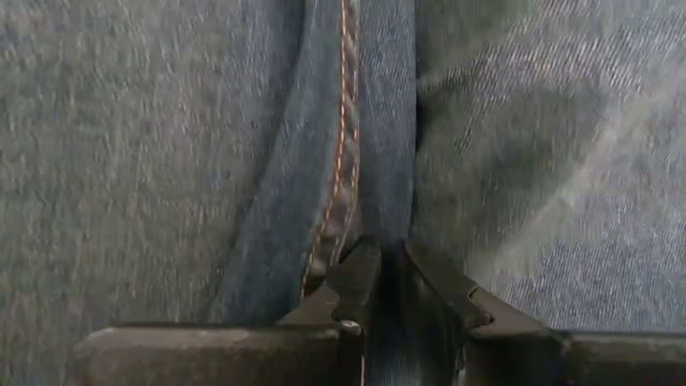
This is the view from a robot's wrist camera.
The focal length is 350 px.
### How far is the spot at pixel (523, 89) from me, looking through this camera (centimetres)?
From where the picture was taken, the spot at pixel (523, 89) is about 10.5 centimetres away.

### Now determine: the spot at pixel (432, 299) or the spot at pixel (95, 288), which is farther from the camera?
Of the spot at pixel (432, 299) and the spot at pixel (95, 288), the one with the larger depth is the spot at pixel (95, 288).

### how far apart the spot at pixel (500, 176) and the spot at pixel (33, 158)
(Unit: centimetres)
Between the spot at pixel (500, 176) and the spot at pixel (33, 158), the distance is 13.6 centimetres.

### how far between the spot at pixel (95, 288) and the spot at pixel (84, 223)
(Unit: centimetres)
Taking depth into account, the spot at pixel (95, 288) and the spot at pixel (84, 223) are 2.0 centimetres apart.

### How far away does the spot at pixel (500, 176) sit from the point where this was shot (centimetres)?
The spot at pixel (500, 176) is at a depth of 10.4 centimetres.

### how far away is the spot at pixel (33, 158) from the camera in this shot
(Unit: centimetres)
Relative to the camera, the spot at pixel (33, 158) sits at a depth of 9.8 centimetres.

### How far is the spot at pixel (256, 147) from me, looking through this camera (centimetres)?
The spot at pixel (256, 147) lies at roughly 10.4 centimetres from the camera.

